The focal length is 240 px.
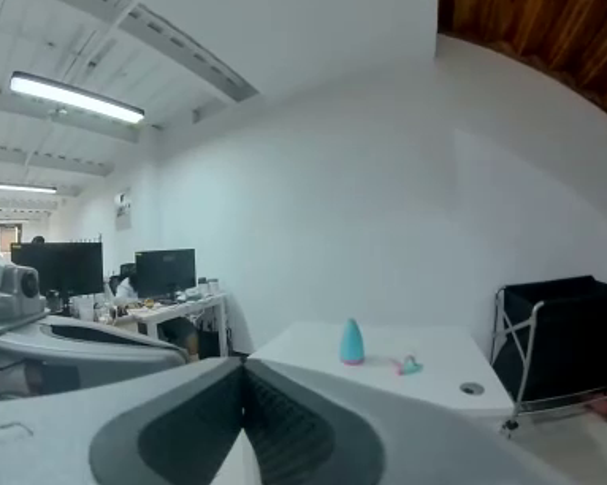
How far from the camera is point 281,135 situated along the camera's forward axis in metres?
2.017

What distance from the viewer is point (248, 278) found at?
2184mm

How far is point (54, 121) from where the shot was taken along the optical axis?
5.046 ft

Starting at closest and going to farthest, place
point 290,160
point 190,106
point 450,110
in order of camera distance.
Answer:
point 450,110 → point 290,160 → point 190,106

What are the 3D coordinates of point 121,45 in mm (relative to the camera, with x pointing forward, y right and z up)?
(1214, -1375, 1640)

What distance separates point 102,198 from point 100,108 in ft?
7.547

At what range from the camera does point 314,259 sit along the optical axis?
6.396 feet

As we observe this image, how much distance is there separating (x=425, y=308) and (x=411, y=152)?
109.3cm

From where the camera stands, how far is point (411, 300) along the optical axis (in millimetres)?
1693

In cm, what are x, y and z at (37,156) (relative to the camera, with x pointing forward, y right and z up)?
(213.2, -404.5, 138.7)

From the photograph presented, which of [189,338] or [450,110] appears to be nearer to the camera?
[450,110]

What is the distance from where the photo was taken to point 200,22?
1063 mm

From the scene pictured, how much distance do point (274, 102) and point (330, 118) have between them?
582mm

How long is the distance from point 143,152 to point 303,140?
6.933ft

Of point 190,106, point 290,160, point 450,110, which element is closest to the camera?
point 450,110

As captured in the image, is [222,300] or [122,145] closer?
[222,300]

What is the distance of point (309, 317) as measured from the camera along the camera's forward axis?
1.977m

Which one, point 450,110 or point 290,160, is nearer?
point 450,110

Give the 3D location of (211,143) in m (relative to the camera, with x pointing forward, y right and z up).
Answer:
(2.306, -0.953, 1.078)

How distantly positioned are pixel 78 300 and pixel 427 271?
2.317 m

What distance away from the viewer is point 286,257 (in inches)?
80.22

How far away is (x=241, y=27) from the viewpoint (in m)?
1.182

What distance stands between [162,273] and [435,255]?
6.729 feet
